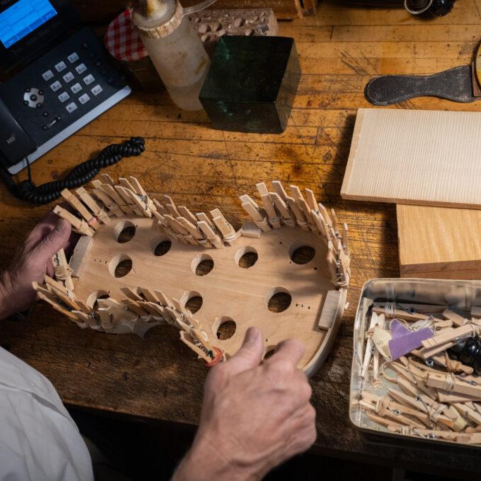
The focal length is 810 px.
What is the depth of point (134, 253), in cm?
106.8
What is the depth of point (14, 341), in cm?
108.2
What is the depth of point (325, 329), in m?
0.941
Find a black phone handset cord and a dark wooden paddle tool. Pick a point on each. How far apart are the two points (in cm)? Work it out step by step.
Black phone handset cord: at (72, 176), depth ~ 119.2 cm
Dark wooden paddle tool: at (424, 86), depth ~ 111.1 cm
Offset in the image plane ~ 51.5 cm
Depth offset = 119.2 - 111.1 = 8.1 cm
Total distance = sqrt(offset in the image plane**2 + depth offset**2) = sqrt(51.5**2 + 8.1**2) = 52.1 cm
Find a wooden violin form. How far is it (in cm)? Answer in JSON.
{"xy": [203, 270], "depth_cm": 105.9}
